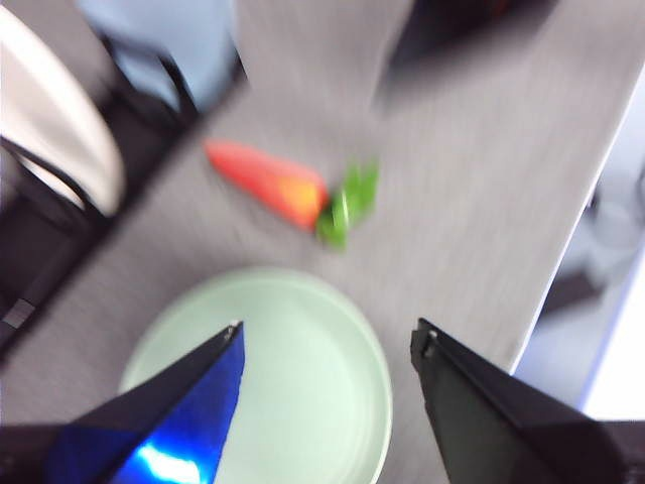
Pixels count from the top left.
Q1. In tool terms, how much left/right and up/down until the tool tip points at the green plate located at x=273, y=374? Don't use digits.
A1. Forty-three millimetres to the left, one hundred forty-eight millimetres down

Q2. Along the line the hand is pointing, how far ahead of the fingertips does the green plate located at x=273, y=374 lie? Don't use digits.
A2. One hundred eighty-one millimetres

